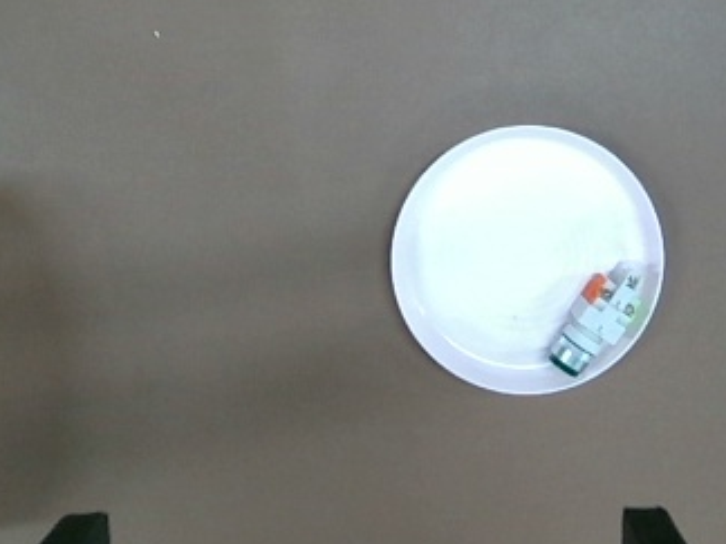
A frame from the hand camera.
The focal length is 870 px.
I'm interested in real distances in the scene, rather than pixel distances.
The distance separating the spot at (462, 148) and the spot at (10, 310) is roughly 341 millimeters.
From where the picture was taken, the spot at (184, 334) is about 629 millimeters away.
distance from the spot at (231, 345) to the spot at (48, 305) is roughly 134 millimeters
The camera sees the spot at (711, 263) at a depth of 586 millimeters.
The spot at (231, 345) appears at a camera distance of 627 millimeters.
